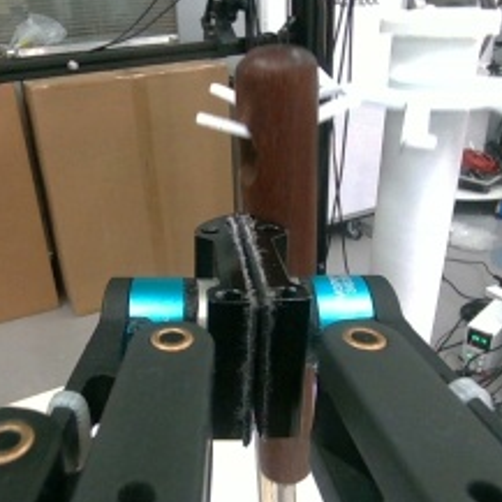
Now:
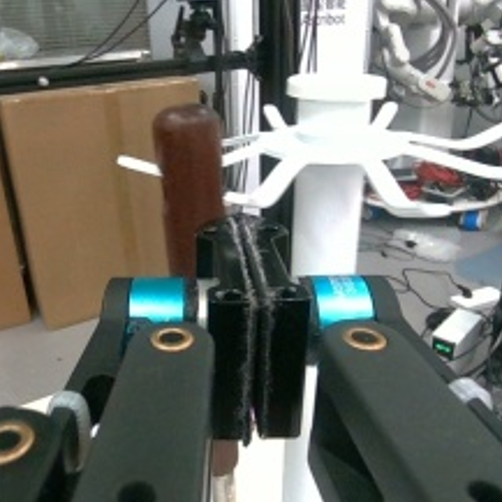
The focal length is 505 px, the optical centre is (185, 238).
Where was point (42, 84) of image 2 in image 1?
[72, 68]
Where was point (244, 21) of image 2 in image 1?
[275, 3]
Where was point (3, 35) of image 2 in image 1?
[31, 22]
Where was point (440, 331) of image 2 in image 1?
[476, 322]
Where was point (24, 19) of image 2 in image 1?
[51, 6]
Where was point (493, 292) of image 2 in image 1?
out of view
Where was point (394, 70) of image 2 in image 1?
hidden
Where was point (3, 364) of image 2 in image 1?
[32, 349]
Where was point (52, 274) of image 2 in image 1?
[79, 260]
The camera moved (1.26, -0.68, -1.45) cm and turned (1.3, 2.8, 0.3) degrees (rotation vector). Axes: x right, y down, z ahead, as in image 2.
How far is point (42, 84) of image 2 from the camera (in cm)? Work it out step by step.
Match in image 1: (72, 68)
Lens distortion: small
Corrected for the turn = (72, 68) rotated by (-1.3, -2.8, -0.3) degrees = (46, 79)
Disparity in y = 79 − 84 = -5 px, too small to triangulate
Estimated depth ≈ 112.3 cm
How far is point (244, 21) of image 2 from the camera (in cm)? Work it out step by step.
Match in image 1: (275, 3)
Lens distortion: small
Corrected for the turn = (275, 3) rotated by (-1.3, -2.8, -0.3) degrees = (248, 18)
Disparity in x = 248 − 244 = 4 px, too small to triangulate
Estimated depth ≈ 154.0 cm
